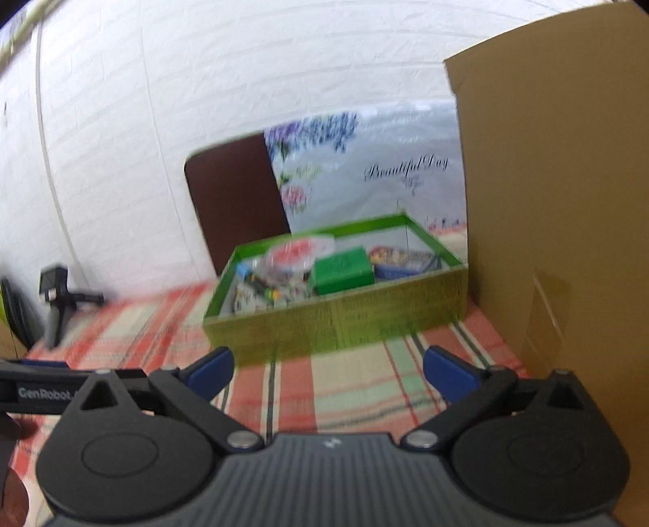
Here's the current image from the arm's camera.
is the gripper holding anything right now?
no, its jaws are open and not holding anything.
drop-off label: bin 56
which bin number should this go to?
bin 56
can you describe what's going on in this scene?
an open gripper is facing a table covered with a plaid cloth, where a green-rimmed box holds a few small items, including a bright green block-like one. behind it are a dark brown panel and a pale floral sheet with writing on it, against a white brick-patterned wall. a big piece of cardboard stands on the right and a small black device on a stand is off to the left.
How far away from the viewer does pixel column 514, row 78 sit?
approx. 0.145m
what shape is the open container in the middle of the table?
rectangular
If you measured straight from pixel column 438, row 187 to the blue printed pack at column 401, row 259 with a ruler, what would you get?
approx. 0.276m
